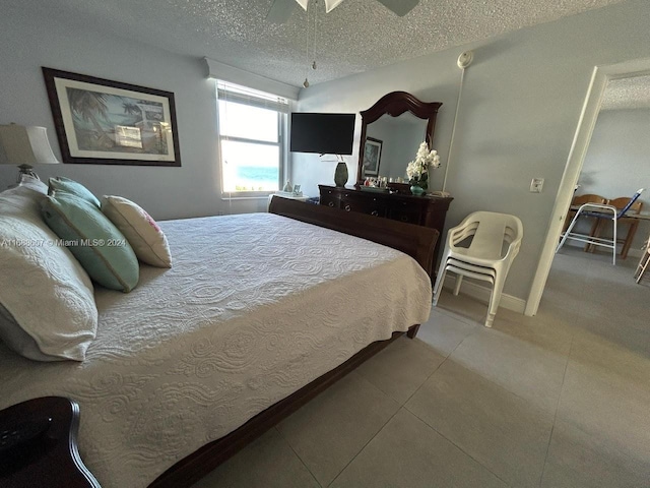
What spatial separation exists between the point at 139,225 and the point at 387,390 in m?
1.53

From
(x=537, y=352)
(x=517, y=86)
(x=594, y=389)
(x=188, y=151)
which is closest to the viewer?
(x=594, y=389)

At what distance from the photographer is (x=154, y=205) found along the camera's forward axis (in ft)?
10.2

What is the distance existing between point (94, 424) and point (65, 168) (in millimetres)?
3087

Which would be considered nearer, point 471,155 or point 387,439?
point 387,439

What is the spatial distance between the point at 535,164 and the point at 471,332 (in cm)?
151

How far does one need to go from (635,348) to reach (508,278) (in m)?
0.87

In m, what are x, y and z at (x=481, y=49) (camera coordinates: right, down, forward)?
(1.41, -1.74, 2.21)

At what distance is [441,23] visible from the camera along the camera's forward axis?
2023 millimetres

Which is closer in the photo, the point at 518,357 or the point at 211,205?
the point at 518,357

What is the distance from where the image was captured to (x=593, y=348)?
5.89 feet

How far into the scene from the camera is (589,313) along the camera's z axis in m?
2.26

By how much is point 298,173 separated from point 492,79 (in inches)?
111

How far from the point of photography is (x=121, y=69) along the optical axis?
8.53 ft

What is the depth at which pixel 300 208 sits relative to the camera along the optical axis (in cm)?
237

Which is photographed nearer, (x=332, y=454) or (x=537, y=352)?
(x=332, y=454)

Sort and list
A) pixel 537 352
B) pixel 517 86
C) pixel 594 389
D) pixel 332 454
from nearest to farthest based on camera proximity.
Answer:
pixel 332 454 → pixel 594 389 → pixel 537 352 → pixel 517 86

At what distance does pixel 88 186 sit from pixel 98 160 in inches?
12.0

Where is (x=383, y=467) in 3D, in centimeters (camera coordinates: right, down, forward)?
(24, 93, 103)

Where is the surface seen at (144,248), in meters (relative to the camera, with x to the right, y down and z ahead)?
(-0.82, 0.02, 1.13)

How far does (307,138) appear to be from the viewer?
11.1 ft

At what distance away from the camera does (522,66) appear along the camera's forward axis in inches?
80.6

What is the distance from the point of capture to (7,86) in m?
2.16
